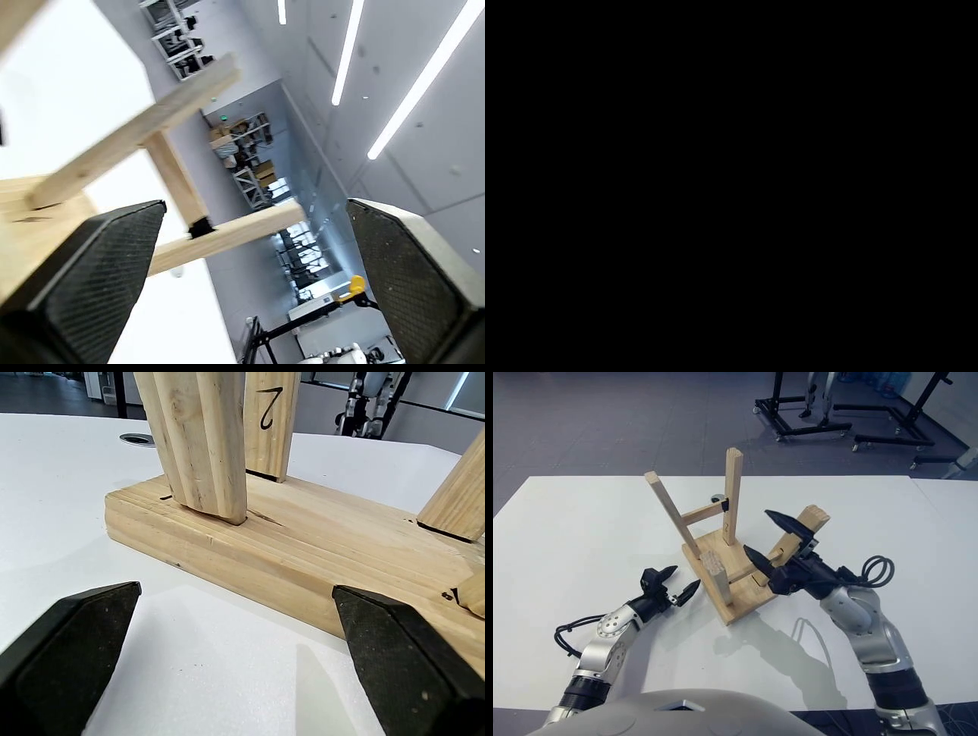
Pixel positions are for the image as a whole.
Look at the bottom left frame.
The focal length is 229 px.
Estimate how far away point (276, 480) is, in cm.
22.7
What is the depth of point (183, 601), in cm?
12.7
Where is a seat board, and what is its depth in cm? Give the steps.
Location: (250, 568)
Edge pixels: (109, 493), (455, 599)
Size in pixels = √((455 − 109)² + (599 − 493)²) = 362 px
Physical size ≈ 20.5 cm
Distance from the camera = focal length × physical size ÷ size in pixels = 229 × 20.5 ÷ 362 = 13.0 cm
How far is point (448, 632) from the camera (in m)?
0.10
